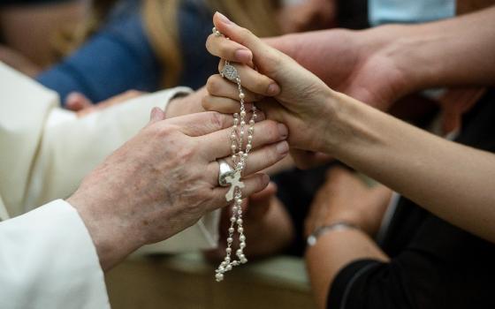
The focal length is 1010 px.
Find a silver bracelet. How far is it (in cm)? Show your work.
Location: (327, 229)
Endpoints: (306, 240), (353, 224)
Size in the image = √((353 - 306)² + (240 - 224)²) = 50 px
Physical size ≈ 5.2 cm
Distance = focal length · physical size / size in the image = 1010 · 5.2 / 50 = 105.0 cm
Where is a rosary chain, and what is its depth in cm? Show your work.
Location: (239, 168)
Endpoints: (222, 35), (222, 279)
Size in the image = 279 - 35 = 244 px
Physical size ≈ 21.0 cm
Distance = focal length · physical size / size in the image = 1010 · 21.0 / 244 = 86.9 cm
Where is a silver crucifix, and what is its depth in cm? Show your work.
Location: (233, 184)
Endpoints: (228, 200), (238, 170)
Size in the image = √((238 - 228)² + (200 - 170)²) = 32 px
Physical size ≈ 2.7 cm
Distance = focal length · physical size / size in the image = 1010 · 2.7 / 32 = 85.2 cm
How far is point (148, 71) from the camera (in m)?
1.372
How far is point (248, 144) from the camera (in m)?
0.872
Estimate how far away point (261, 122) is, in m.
0.892
